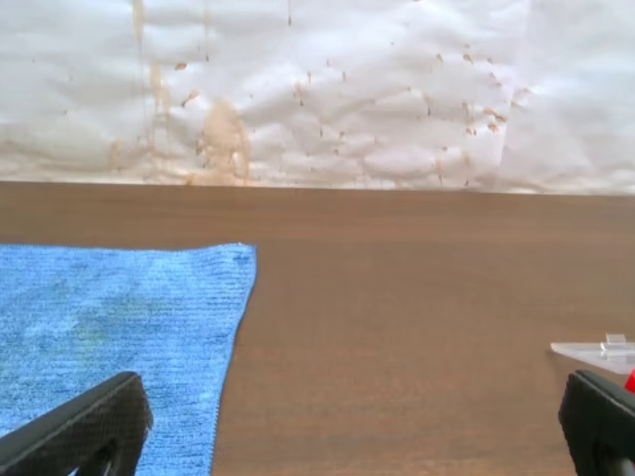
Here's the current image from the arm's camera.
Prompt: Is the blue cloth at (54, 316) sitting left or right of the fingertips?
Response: Left.

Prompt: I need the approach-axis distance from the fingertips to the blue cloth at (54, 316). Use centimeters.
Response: 20.1 cm.

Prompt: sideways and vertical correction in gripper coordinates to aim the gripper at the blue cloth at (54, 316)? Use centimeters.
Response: 25.5 cm left; 14.2 cm down.

